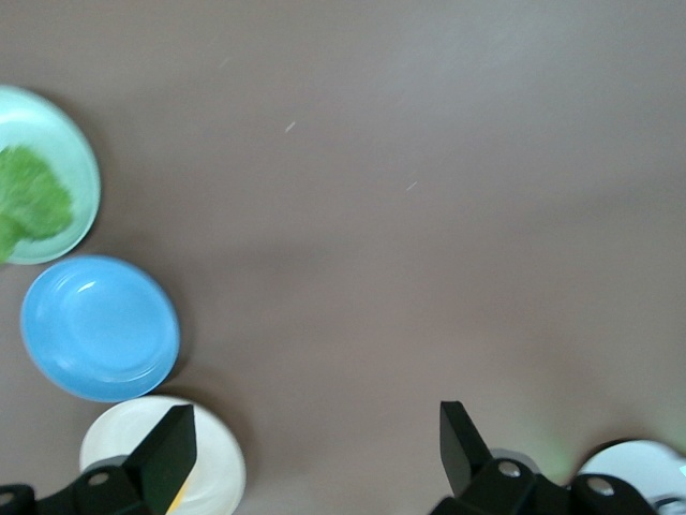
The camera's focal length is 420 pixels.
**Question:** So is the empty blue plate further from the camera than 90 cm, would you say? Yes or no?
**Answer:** no

